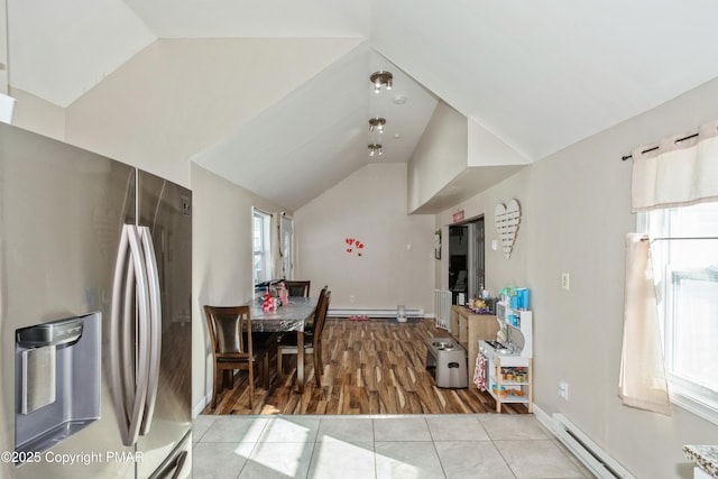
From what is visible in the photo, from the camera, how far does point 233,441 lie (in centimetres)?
265

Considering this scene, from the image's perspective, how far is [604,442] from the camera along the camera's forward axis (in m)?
2.24

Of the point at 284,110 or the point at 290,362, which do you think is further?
the point at 290,362

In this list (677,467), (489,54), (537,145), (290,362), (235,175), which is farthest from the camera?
(290,362)

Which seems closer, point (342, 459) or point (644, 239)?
point (644, 239)

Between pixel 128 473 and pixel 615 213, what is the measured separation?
2693 mm

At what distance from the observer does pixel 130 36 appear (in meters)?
2.82

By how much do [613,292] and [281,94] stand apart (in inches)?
111

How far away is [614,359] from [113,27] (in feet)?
13.6

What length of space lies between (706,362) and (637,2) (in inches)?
63.5

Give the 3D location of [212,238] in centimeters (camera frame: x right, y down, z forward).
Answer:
(-142, -1, 344)

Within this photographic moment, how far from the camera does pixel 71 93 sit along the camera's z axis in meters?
2.89

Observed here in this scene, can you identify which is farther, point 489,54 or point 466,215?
point 466,215

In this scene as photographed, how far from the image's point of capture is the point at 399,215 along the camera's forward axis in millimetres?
7809

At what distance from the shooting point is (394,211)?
7.81 m

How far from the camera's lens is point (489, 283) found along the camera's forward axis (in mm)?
4301

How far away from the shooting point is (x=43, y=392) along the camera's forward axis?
2.94ft

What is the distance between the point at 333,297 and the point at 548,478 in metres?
5.86

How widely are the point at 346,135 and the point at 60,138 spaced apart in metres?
3.11

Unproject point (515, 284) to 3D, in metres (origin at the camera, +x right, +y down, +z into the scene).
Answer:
(1.57, 0.45, 3.57)

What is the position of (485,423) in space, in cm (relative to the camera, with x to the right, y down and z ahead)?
(103, 150, 291)

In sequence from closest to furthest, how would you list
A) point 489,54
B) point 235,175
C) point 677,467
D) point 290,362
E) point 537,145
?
point 677,467
point 489,54
point 537,145
point 235,175
point 290,362

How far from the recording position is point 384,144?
6258 mm
